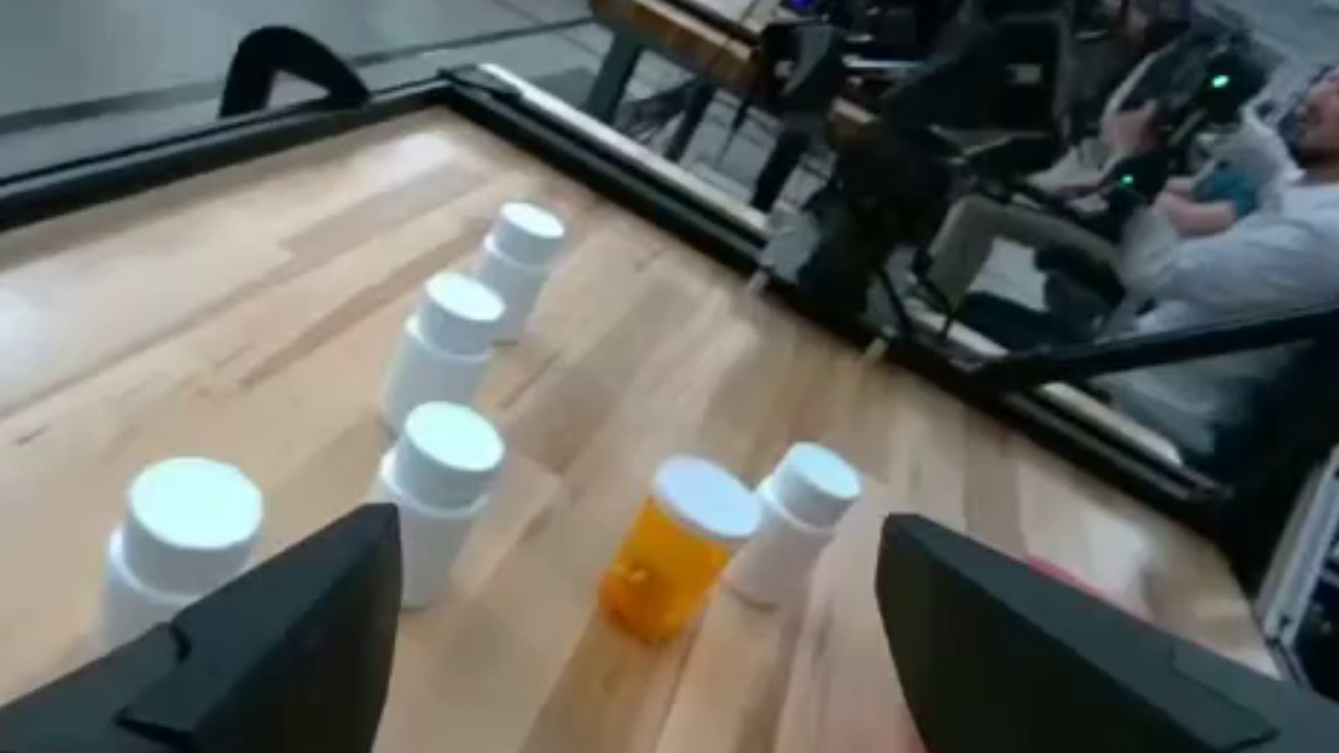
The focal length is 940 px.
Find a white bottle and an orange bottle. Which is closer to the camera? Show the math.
White bottle: pixel (442, 460), depth: about 31.5 cm
Orange bottle: pixel (701, 510), depth: about 36.1 cm
Depths: 31.5 < 36.1
Closer: white bottle
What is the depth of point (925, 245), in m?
0.689
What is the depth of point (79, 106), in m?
2.322
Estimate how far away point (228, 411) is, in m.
0.396
